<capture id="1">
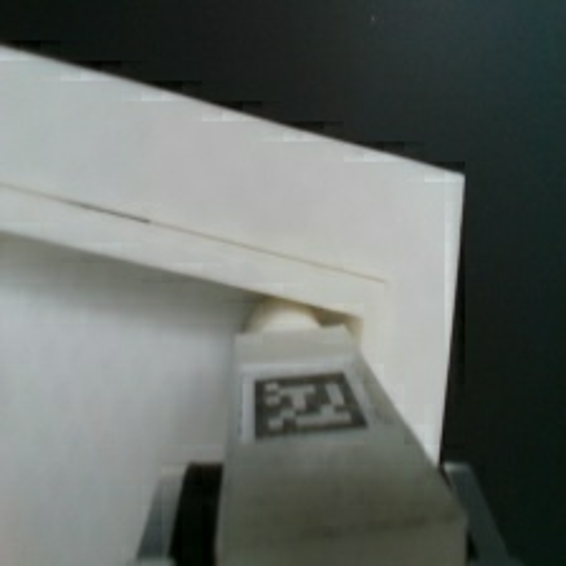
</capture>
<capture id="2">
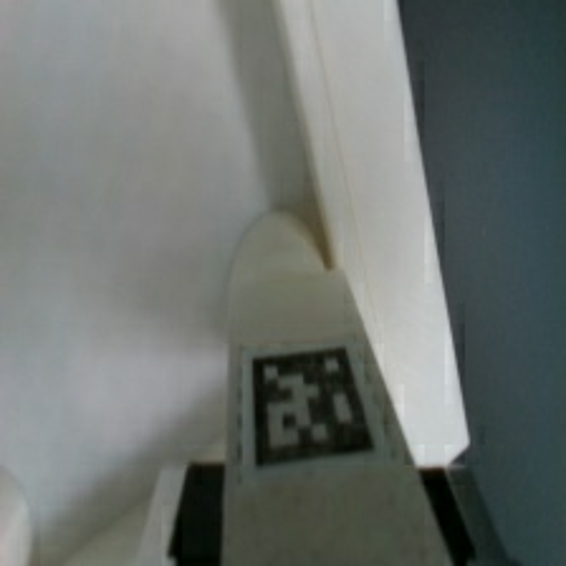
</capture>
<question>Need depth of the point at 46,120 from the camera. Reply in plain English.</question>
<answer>I'd estimate 118 millimeters.</answer>
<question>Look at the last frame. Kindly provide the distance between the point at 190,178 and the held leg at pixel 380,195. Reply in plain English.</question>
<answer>Estimated: 59 millimeters.</answer>
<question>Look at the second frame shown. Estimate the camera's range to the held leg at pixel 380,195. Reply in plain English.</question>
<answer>The depth is 108 millimeters.</answer>
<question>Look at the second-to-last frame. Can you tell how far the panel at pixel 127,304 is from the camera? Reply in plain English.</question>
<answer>Maybe 135 millimeters.</answer>
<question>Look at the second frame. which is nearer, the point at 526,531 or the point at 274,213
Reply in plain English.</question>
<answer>Should be the point at 274,213.</answer>
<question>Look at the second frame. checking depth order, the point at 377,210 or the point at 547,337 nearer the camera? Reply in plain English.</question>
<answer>Should be the point at 377,210.</answer>
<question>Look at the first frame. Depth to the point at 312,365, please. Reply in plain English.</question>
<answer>Approximately 86 millimeters.</answer>
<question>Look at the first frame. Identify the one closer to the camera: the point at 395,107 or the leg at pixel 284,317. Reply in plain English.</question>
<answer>Looks like the leg at pixel 284,317.</answer>
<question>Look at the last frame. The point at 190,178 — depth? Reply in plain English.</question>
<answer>Approximately 126 millimeters.</answer>
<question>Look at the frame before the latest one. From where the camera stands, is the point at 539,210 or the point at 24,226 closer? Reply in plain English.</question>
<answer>Going with the point at 24,226.</answer>
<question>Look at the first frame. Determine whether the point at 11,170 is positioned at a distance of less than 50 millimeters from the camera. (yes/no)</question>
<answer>no</answer>
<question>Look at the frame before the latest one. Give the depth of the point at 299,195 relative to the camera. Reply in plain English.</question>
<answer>Roughly 112 millimeters.</answer>
